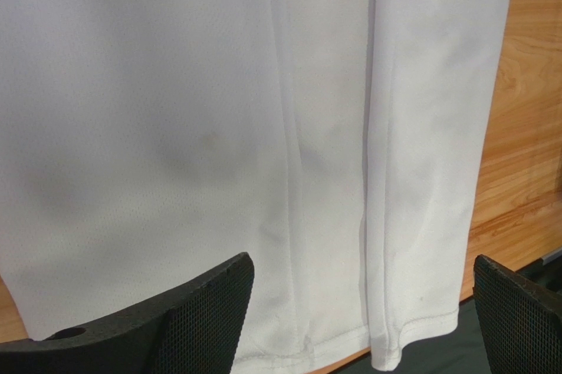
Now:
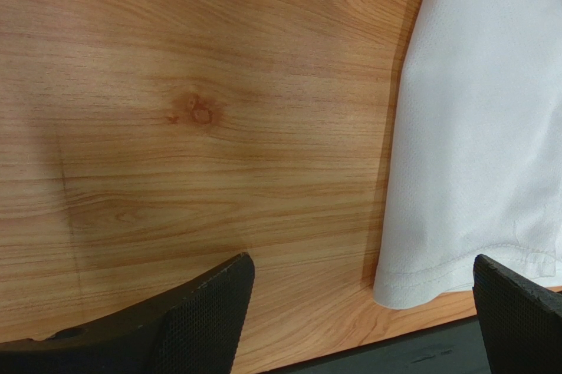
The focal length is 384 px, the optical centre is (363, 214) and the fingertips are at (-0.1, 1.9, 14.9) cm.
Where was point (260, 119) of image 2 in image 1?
out of view
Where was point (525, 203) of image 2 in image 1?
[255, 317]
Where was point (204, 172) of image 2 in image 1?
out of view
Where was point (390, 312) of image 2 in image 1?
out of view
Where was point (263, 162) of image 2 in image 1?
out of view
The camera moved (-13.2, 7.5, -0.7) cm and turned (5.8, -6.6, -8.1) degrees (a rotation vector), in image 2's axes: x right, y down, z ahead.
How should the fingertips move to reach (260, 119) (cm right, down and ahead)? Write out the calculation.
In image 1: out of view, so can't triangulate
Depth by eye: about 13.7 cm
Right of the camera = (x - centre x) * depth / focal length = (260 - 363) * 13.7 / 384 = -3.7 cm
Down from the camera = (y - centre y) * depth / focal length = (119 - 214) * 13.7 / 384 = -3.4 cm
Offset = (right, down, depth) - fingertips = (-3.7, -3.4, 13.7) - (-0.1, 1.9, 14.9) = (-3.6, -5.3, -1.2) cm
If I closed now, would that point be between the fingertips? no
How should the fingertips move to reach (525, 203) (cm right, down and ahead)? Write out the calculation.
In image 1: (255, 317)
Lens distortion: small
Without the rotation = (255, 317) rotated by (-5.8, 6.6, 8.1) degrees = (283, 343)
Shift in x = 283 - 525 = -242 px
Pixels from centre = 283 - 363 = -80 px
Depth = (focal length * move right - pixels from centre * move ahead) / shift = (384 * (-13.2) - (-80) * (-0.7)) / (-242) = (-5068.8 - 56) / (-242) = -5124.8 / (-242) = 21.2 cm
Right of the camera = (x - centre x) * depth / focal length = (525 - 363) * 21.2 / 384 = 8.9 cm
Down from the camera = (y - centre y) * depth / focal length = (203 - 214) * 21.2 / 384 = -0.6 cm
Offset = (right, down, depth) - fingertips = (8.9, -0.6, 21.2) - (-0.1, 1.9, 14.9) = (9.0, -2.5, 6.3) cm
If I closed now, would that point be between the fingertips? no
